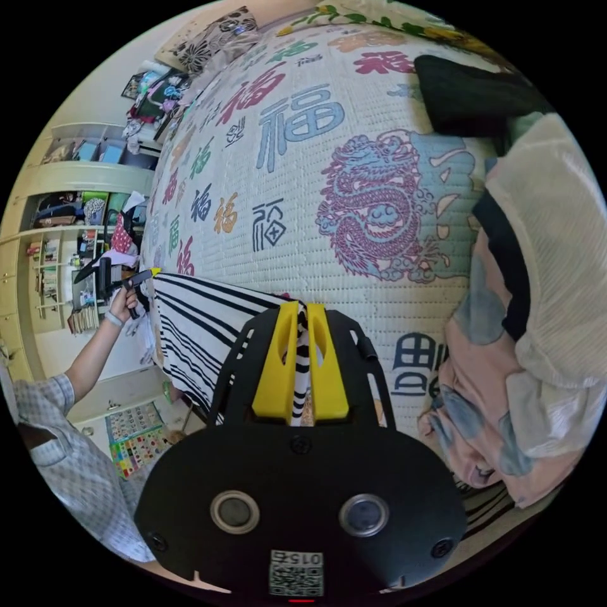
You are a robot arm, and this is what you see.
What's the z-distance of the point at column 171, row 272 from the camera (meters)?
~0.357 meters.
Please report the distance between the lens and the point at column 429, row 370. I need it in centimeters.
~12.5 centimeters.
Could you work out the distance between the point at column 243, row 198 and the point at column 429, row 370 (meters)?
~0.287 meters.
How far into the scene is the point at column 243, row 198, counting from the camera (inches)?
~8.0 inches.
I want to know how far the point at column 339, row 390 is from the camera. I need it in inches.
~2.6 inches.
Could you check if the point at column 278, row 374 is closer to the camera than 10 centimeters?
Yes.
